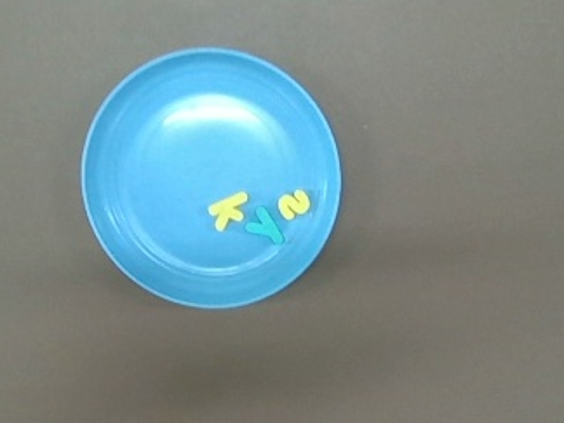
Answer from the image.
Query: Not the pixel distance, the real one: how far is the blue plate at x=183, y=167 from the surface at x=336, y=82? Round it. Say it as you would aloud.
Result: Fourteen centimetres.
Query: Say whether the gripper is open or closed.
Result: Can't tell; no gripper is in view.
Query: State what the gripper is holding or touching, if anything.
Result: Nothing; no gripper is visible.
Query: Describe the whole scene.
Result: A round blue plate sits on a plain grey-brown surface. Three small letter-shaped pieces lie on its lower right part: a yellow one like a K, a teal-green one like a Y, and a yellow one like an N, Z or 2. The rest of the surface is bare.
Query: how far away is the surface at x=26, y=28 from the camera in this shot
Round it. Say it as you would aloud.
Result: Fifty-three centimetres.
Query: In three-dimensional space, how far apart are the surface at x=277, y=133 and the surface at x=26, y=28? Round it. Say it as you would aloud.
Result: Twenty centimetres.
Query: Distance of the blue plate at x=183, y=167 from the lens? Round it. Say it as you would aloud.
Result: Fifty-four centimetres.
